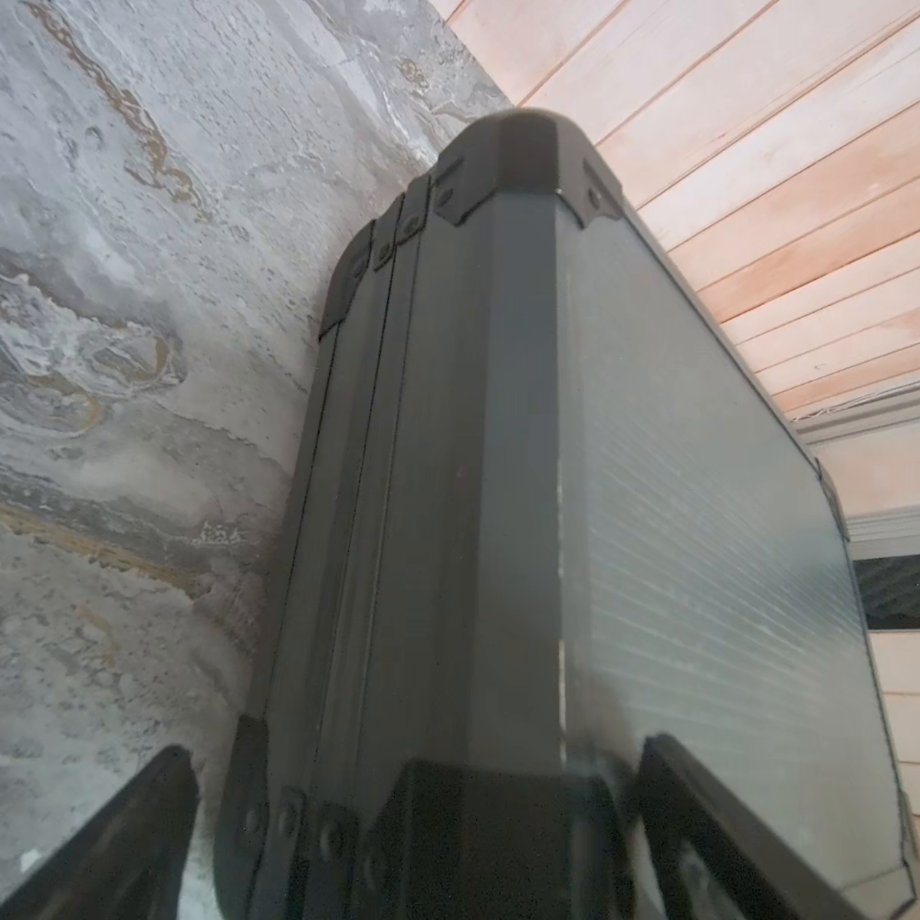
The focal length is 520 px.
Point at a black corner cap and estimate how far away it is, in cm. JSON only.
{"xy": [519, 151], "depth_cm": 13.8}
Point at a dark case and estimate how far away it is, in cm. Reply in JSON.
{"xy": [432, 723], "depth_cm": 9.1}
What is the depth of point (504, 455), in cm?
10.5
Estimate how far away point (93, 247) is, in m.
0.149
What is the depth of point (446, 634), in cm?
9.6
